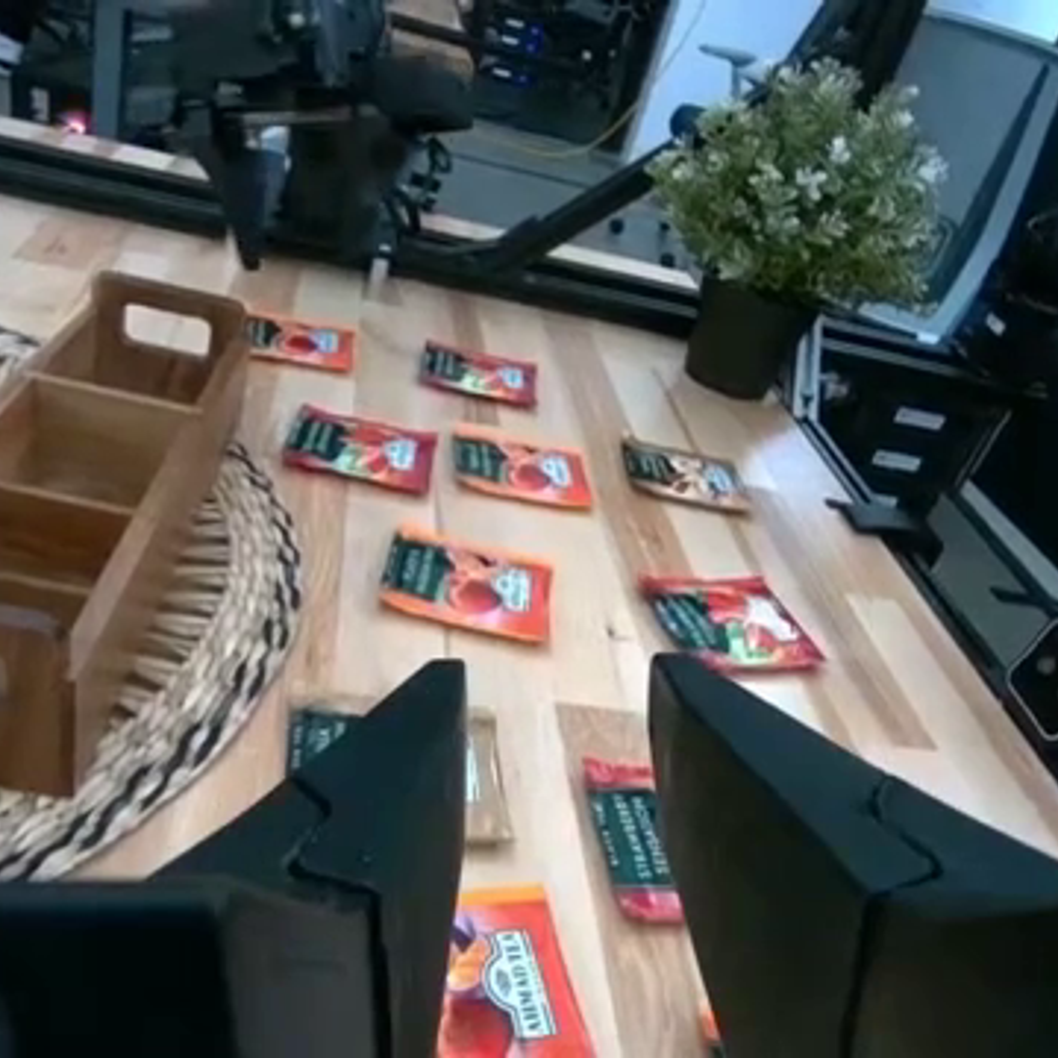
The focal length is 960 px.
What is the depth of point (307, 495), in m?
0.454
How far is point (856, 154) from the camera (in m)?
0.569
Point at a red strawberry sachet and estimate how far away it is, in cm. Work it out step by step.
Pixel: (377, 454)
Edges: (288, 433), (431, 465)
Size in the image = sqrt((431 - 288)^2 + (465 - 433)^2) = 147 px
Real size ≈ 7.5 cm
Distance = focal length * real size / size in the image = 960 * 7.5 / 147 = 49.0 cm
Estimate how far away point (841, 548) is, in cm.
54.7
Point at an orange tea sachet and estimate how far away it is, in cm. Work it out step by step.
Pixel: (462, 586)
Edges: (385, 563), (547, 607)
Size in the image = sqrt((547 - 385)^2 + (607 - 563)^2) = 168 px
Real size ≈ 7.4 cm
Distance = focal length * real size / size in the image = 960 * 7.4 / 168 = 42.3 cm
